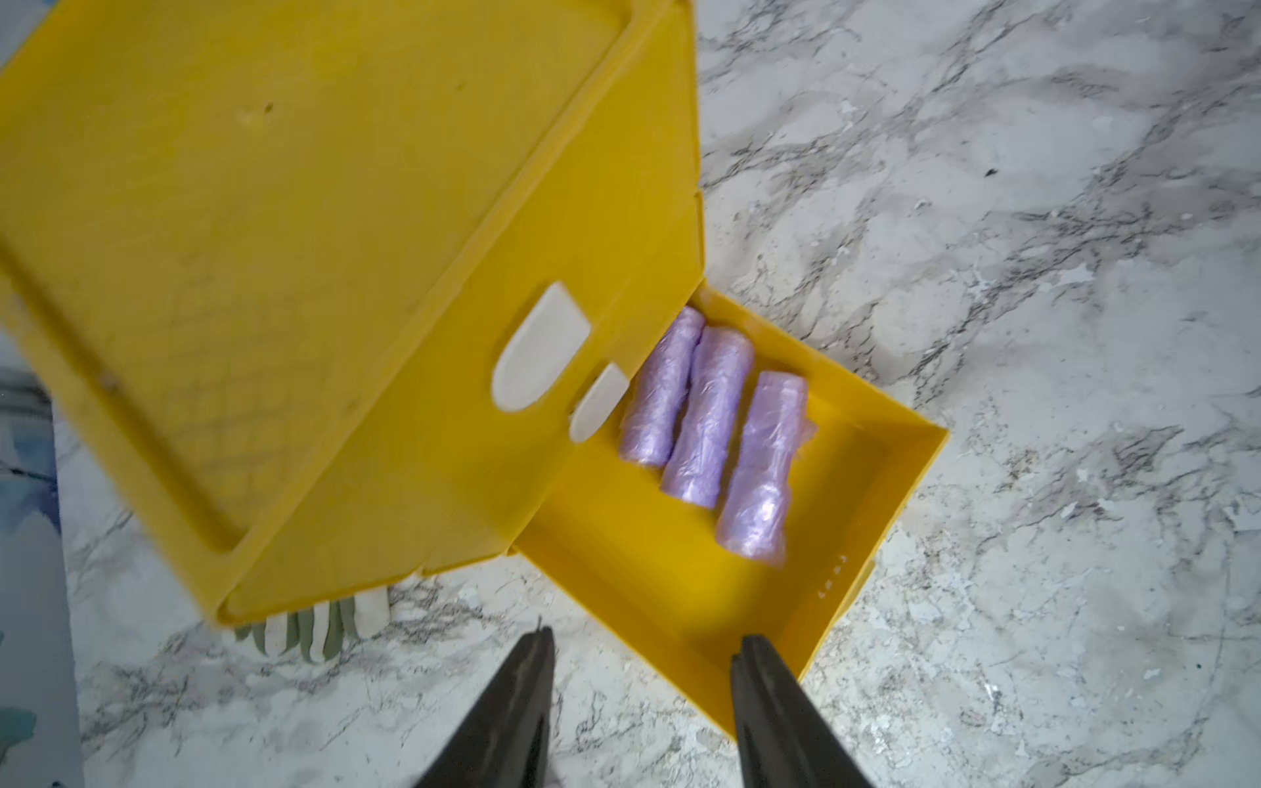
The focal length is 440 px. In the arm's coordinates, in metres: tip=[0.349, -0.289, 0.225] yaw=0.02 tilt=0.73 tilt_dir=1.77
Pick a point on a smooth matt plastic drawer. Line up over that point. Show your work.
Smooth matt plastic drawer: pixel (680, 594)
Going straight down, the gripper lands at: (684, 563)
Error right in the image ≈ -0.002 m
Error up in the image ≈ -0.019 m
Image right, in the arm's axes = (cos(yaw), sin(yaw)) = (cos(0.02), sin(0.02)) = (1.000, 0.020)
Image up, in the arm's axes = (-sin(yaw), cos(yaw)) = (-0.020, 1.000)
Move = error right * image right + error up * image up = -0.002 * (1.000, 0.020) + (-0.019) * (-0.020, 1.000) = (-0.002, -0.019) m
Goal = tip + move = (0.349, -0.289) + (-0.002, -0.019) = (0.347, -0.308) m
Length of the move = sqrt((-0.002)^2 + (-0.019)^2) = 0.019 m
Lined up already (within 0.02 m)? 0.019 < 0.02, so yes
